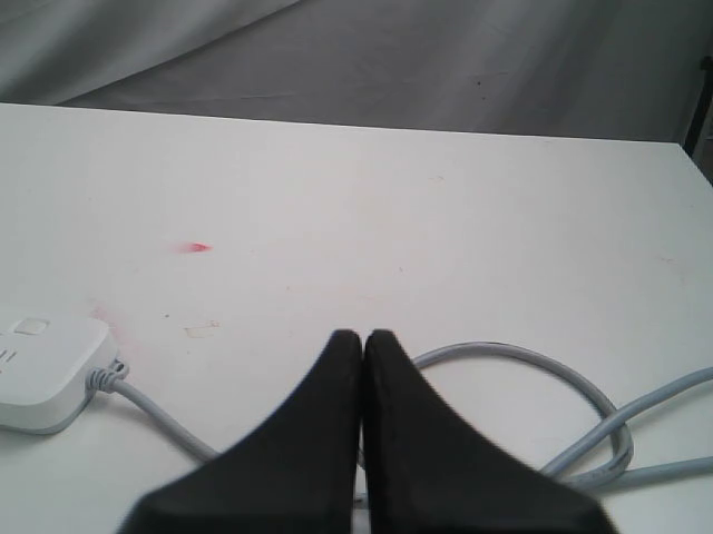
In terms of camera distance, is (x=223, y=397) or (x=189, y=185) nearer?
(x=223, y=397)

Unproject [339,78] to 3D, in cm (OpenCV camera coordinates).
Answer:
(-3.4, -35.5, 117.5)

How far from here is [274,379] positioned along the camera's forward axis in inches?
13.59

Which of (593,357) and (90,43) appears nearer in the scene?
(593,357)

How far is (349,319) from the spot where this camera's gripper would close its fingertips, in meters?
0.273

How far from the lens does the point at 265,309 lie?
400 mm

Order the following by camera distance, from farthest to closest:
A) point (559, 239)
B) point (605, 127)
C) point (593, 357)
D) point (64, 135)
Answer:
point (605, 127) > point (64, 135) > point (559, 239) > point (593, 357)

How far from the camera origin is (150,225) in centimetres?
49.2

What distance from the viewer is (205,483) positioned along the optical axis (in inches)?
2.35

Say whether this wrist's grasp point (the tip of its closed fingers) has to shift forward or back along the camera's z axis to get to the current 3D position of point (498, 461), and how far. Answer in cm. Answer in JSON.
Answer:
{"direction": "back", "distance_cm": 5.2}

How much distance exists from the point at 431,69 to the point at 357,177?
0.665 metres

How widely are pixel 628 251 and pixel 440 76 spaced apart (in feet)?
2.550

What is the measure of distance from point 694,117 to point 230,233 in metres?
0.991

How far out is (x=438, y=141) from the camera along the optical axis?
650mm

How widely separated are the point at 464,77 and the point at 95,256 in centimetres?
90.0

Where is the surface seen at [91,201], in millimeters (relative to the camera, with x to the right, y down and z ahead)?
(-249, -40, 523)

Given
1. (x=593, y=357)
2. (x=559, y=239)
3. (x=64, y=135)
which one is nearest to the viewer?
(x=593, y=357)

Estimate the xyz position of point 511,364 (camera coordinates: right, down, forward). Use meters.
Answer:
(0.102, 0.078, 0.359)

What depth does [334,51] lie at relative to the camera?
114.5cm

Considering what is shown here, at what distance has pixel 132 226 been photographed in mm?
490

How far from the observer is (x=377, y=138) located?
0.654 m

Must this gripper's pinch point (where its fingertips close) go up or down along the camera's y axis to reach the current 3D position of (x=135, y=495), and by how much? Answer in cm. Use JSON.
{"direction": "down", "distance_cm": 9.4}

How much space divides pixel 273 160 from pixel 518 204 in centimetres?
26.3

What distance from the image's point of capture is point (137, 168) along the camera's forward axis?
1.906 ft

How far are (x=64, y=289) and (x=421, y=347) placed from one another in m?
0.270

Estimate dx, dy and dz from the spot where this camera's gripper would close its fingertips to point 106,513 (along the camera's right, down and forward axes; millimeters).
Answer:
(-124, 99, 152)
